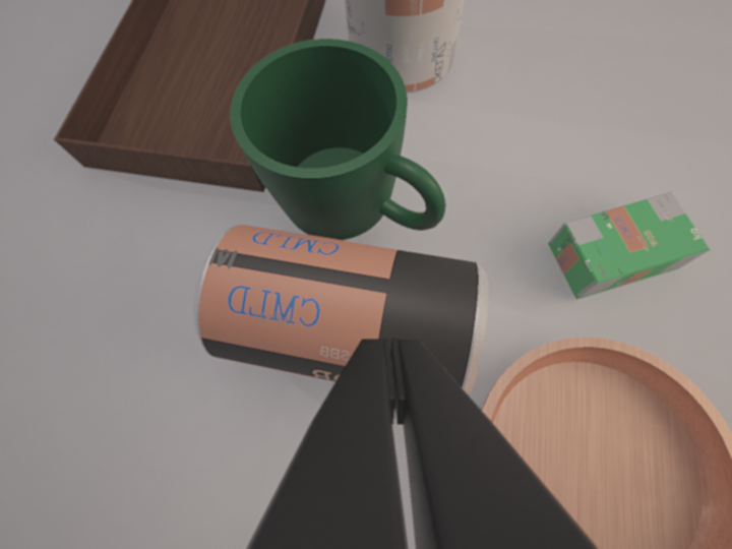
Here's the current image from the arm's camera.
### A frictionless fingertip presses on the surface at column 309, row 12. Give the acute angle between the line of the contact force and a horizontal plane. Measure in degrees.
1

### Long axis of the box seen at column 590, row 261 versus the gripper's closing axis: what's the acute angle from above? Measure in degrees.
17

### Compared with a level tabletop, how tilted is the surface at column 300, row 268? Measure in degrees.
9

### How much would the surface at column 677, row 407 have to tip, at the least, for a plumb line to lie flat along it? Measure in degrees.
26

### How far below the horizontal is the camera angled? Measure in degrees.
68

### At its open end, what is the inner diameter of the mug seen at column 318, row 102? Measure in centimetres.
7

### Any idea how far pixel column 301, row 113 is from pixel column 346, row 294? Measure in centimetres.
13

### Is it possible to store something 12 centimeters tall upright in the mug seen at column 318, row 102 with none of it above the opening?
no

